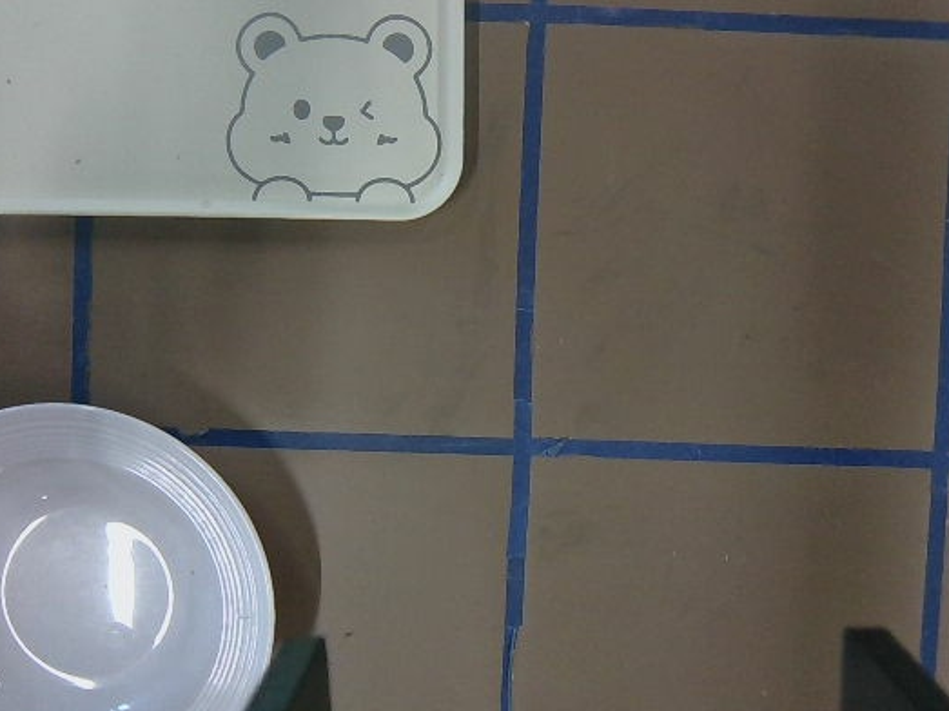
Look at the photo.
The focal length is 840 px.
The remaining forward travel before the fingers are even with the round plate at column 104, row 612 is 0.297 meters.
I need to move sideways to line up with the round plate at column 104, row 612, and the move is 0.243 meters left.
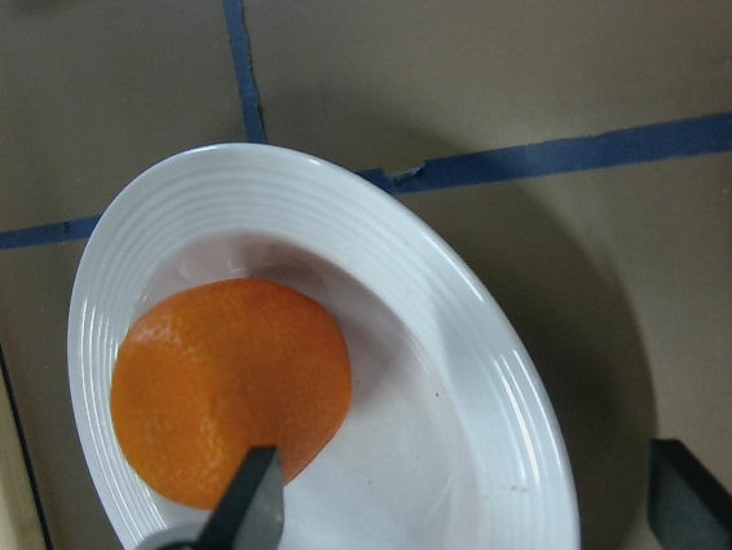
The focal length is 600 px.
The remaining forward travel before the fingers are even with the orange at column 230, row 368 is 0.017 meters.
I need to move sideways to line up with the orange at column 230, row 368, and the move is 0.066 meters left.
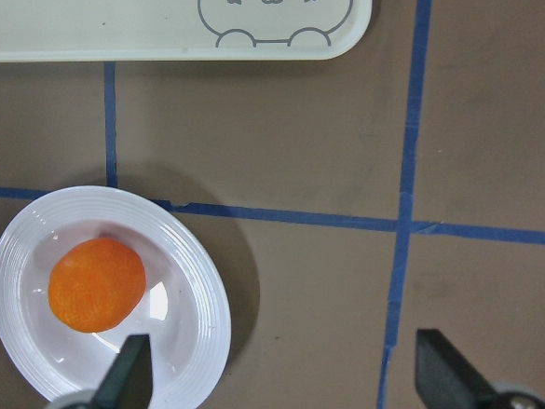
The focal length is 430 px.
The remaining forward travel before the fingers are even with the round plate at column 183, row 313 is 0.210 meters.
I need to move sideways to line up with the orange at column 96, row 287, and the move is 0.127 meters left.
